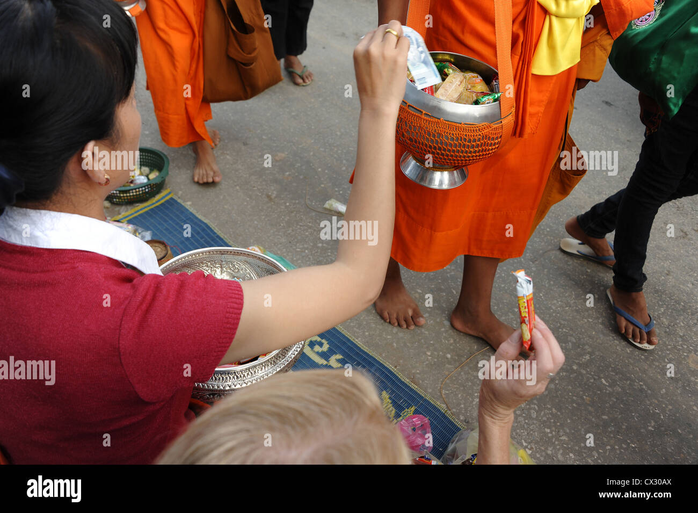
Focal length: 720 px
(1) Does the width of the silver embossed bowl at (x=241, y=273) exceed 0.18 meters? Yes or no?
Solution: yes
(2) So how far away from us is the silver embossed bowl at (x=241, y=273) in this picture? Round it. Use a full sentence.
Solution: The estimated depth of the silver embossed bowl at (x=241, y=273) from the camera is 1.3 meters.
